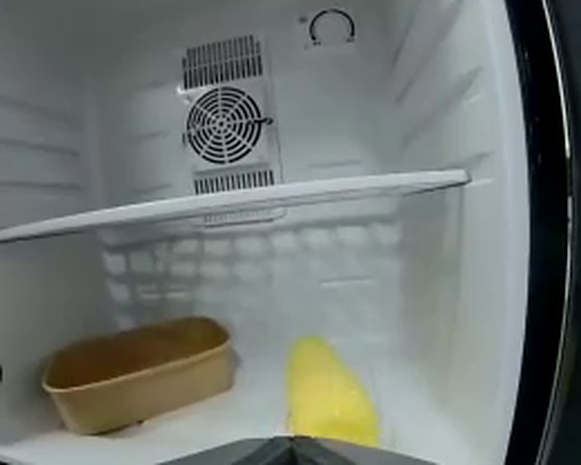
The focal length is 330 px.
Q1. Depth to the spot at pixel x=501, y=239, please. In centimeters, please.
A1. 13.8 centimeters

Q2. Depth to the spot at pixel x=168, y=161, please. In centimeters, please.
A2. 36.3 centimeters

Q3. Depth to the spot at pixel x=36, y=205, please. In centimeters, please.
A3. 29.1 centimeters

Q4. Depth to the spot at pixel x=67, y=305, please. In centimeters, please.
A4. 31.4 centimeters

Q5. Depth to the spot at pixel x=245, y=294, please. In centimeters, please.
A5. 36.7 centimeters

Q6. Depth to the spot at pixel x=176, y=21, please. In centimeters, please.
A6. 34.2 centimeters

